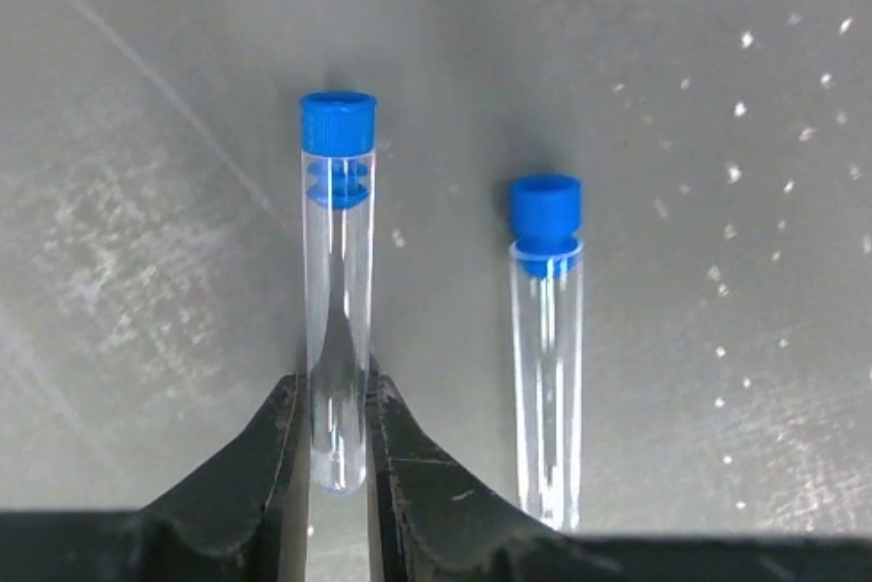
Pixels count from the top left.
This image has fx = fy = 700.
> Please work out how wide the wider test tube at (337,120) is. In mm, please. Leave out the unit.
13
